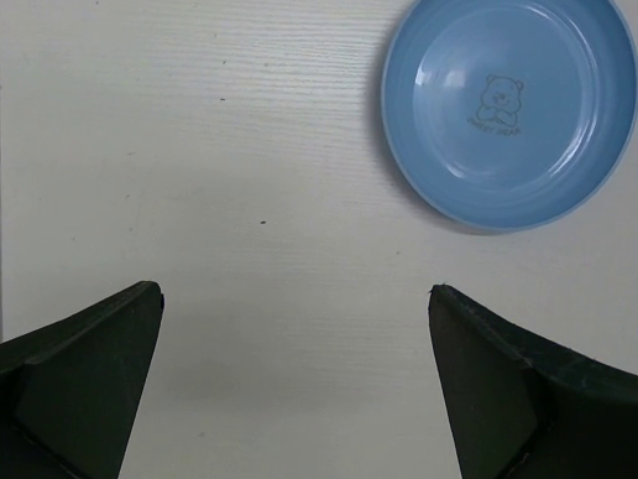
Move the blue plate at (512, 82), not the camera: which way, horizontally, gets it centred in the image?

left

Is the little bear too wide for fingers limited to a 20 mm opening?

yes

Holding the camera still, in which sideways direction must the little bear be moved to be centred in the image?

left

